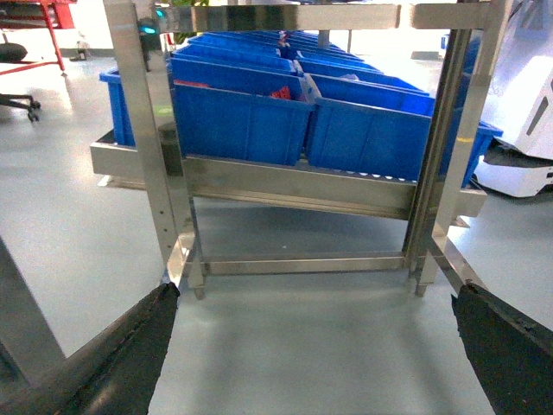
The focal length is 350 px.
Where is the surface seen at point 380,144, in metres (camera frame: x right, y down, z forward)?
(0.252, -0.177, 0.873)

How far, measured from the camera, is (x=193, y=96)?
0.777 metres

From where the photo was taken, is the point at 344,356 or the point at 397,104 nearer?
the point at 344,356

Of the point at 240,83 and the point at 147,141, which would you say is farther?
the point at 240,83

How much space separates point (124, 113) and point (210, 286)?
48.3 cm

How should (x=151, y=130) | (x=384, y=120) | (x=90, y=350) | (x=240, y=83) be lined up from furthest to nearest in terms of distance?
(x=240, y=83) > (x=384, y=120) > (x=151, y=130) > (x=90, y=350)

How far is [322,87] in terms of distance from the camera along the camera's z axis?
1.100 meters

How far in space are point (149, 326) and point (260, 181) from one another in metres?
0.777

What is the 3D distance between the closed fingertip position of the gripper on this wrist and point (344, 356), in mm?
731

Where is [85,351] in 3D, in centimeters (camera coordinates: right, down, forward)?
(-4.1, 2.9, 7.2)

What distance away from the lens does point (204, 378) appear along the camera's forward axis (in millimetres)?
707

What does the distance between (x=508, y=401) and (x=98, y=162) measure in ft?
2.896

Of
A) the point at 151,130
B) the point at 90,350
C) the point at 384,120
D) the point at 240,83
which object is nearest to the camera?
the point at 90,350

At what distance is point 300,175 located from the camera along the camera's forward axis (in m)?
0.850

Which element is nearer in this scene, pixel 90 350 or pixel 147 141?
pixel 90 350

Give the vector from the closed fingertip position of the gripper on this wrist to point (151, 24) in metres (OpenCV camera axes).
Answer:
(-0.219, -0.333, 0.460)

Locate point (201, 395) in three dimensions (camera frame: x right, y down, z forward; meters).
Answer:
(-0.155, 0.354, 0.674)

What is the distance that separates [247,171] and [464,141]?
47.5 cm

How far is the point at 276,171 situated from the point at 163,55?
0.355m

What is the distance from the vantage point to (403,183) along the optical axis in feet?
2.911

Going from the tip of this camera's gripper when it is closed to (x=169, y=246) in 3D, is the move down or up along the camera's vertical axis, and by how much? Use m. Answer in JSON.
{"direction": "down", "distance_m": 0.057}

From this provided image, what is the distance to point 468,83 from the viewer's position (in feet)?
2.108

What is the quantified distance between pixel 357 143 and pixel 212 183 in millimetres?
374

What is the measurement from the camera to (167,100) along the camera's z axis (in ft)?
2.045

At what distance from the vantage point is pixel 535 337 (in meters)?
0.073

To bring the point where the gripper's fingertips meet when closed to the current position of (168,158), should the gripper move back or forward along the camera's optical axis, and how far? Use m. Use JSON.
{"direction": "forward", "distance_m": 0.584}

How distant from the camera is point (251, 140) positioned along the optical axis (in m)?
0.840
